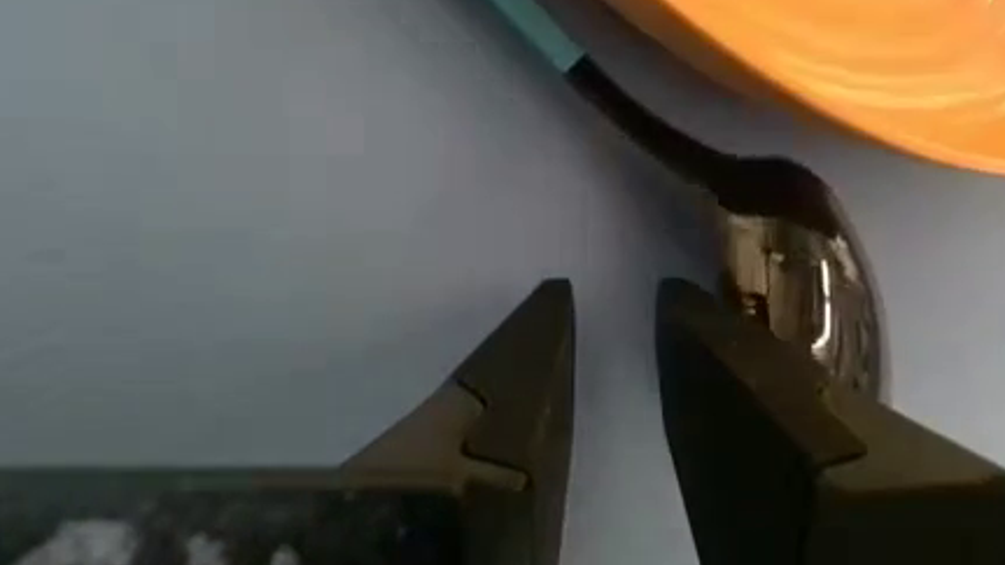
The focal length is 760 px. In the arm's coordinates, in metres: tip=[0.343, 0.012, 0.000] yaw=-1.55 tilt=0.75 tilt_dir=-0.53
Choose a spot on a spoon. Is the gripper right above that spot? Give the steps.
Spoon: at (796, 257)
Where the gripper would land: (580, 334)
Error right in the image ~ 0.029 m
Error up in the image ~ 0.011 m
Image right, in the arm's axes = (cos(yaw), sin(yaw)) = (cos(-1.55), sin(-1.55)) = (0.021, -1.000)
Image up, in the arm's axes = (-sin(yaw), cos(yaw)) = (1.000, 0.021)
Move = error right * image right + error up * image up = 0.029 * (0.021, -1.000) + 0.011 * (1.000, 0.021) = (0.012, -0.029) m
New position = tip + move = (0.343, 0.012) + (0.012, -0.029) = (0.355, -0.017) m
Distance to move = sqrt(0.012**2 + (-0.029)**2) = 0.031 m
Lined up (within 0.02 m)? 0.031 >= 0.02, so no
